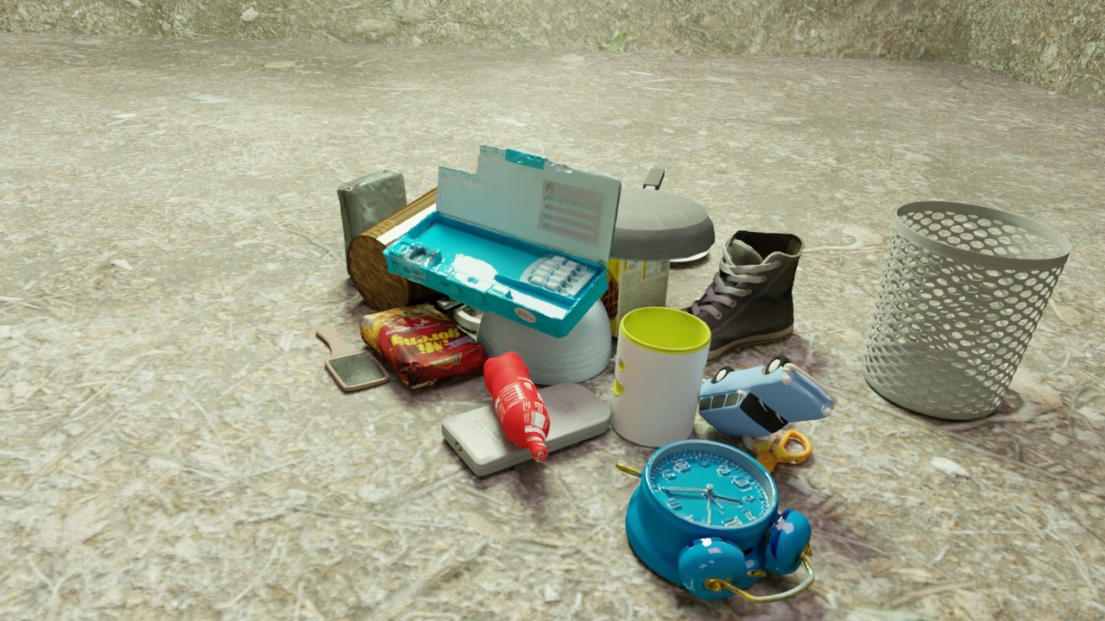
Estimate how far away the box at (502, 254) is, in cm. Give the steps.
Opposite edges: (412, 227), (601, 296)
Physical span across the view ≈ 20.9 cm
Apparent span = √((601 − 412)² + (296 − 227)²) = 201 px
Focal length ≈ 790 px
Distance from the camera = focal length × physical span / apparent span = 790 × 20.9 / 201 = 82.1 cm
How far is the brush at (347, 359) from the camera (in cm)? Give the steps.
Opposite edges: (316, 327), (372, 387)
Physical span across the view ≈ 8.5 cm
Apparent span = √((372 − 316)² + (387 − 327)²) = 82 px
Distance from the camera = focal length × physical span / apparent span = 790 × 8.5 / 82 = 81.9 cm
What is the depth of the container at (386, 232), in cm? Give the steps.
Opposite edges: (430, 190), (429, 301)
Physical span across the view ≈ 13.4 cm
Apparent span = √((430 − 429)² + (301 − 190)²) = 111 px
Distance from the camera = focal length × physical span / apparent span = 790 × 13.4 / 111 = 95.4 cm
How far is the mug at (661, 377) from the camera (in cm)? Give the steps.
Opposite edges: (668, 307), (651, 447)
Physical span across the view ≈ 13.1 cm
Apparent span = √((668 − 651)² + (447 − 307)²) = 141 px
Distance from the camera = focal length × physical span / apparent span = 790 × 13.1 / 141 = 73.4 cm
